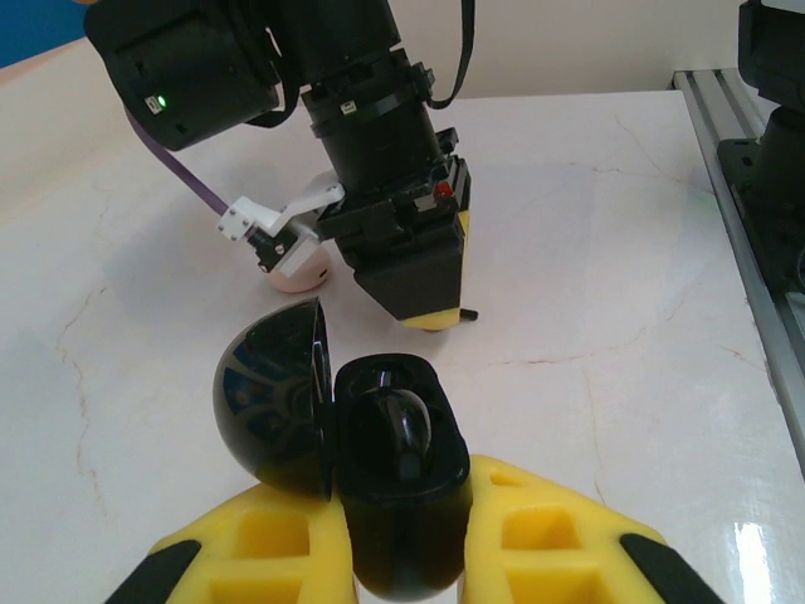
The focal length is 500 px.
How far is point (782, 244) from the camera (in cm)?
32.4
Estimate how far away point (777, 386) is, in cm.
25.3
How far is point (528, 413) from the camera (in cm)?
26.3
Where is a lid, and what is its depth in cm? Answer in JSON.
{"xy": [272, 390], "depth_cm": 6.8}
